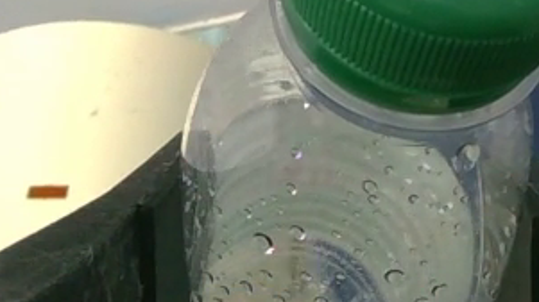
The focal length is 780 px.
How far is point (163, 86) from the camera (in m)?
0.464
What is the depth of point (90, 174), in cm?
42.5
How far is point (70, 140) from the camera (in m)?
0.433
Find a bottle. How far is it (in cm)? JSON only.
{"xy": [359, 117], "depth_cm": 9.3}
